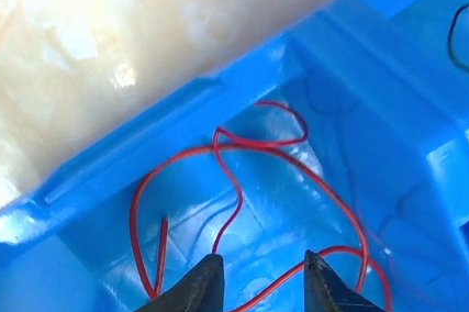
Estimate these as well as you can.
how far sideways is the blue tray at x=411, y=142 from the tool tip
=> 3.7 centimetres to the right, roughly.
